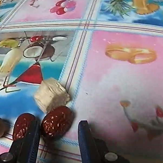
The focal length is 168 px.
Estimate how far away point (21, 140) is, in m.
0.093
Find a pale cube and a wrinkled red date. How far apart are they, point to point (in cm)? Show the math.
Pale cube: at (51, 96), depth ~ 12.6 cm
Wrinkled red date: at (57, 122), depth ~ 12.0 cm
Offset in the image plane ~ 1.9 cm
Depth offset = 12.6 - 12.0 = 0.6 cm
Total distance = sqrt(offset in the image plane**2 + depth offset**2) = sqrt(1.9**2 + 0.6**2) = 2.0 cm
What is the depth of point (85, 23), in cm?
19.8
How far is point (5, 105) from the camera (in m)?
0.159
